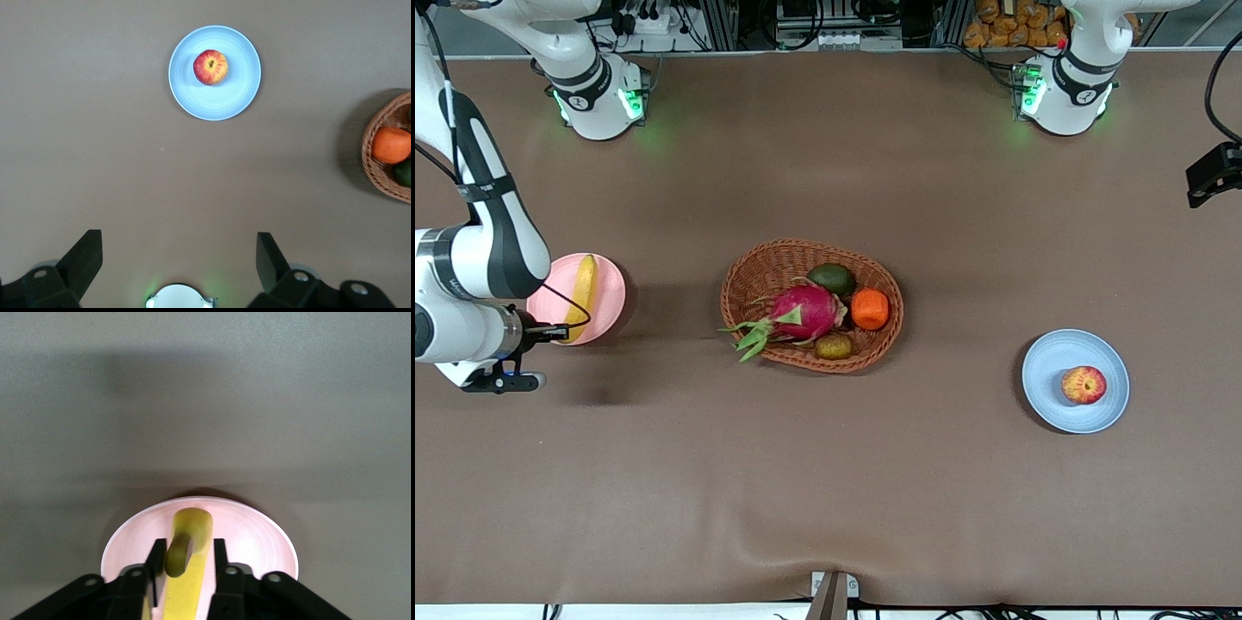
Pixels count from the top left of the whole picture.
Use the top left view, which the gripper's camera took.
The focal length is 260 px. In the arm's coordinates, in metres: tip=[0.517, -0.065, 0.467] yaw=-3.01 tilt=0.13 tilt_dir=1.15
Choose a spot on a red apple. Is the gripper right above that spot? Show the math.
Red apple: at (210, 68)
Spot straight below the gripper: (205, 134)
Gap right in the image ≈ 0.014 m
Gap up in the image ≈ 0.144 m
Image right, in the arm's axes = (cos(yaw), sin(yaw)) = (cos(-3.01), sin(-3.01)) = (-0.991, -0.131)
Image up, in the arm's axes = (-sin(yaw), cos(yaw)) = (0.131, -0.991)
Move = gap right × image right + gap up × image up = 0.014 × (-0.991, -0.131) + 0.144 × (0.131, -0.991) = (0.005, -0.145) m
Target = tip + move = (0.517, -0.065) + (0.005, -0.145) = (0.522, -0.210) m
Length of the move = √(0.005² + (-0.145)²) = 0.145 m
Lined up (within 0.02 m)? 0.145 ≥ 0.02, so no
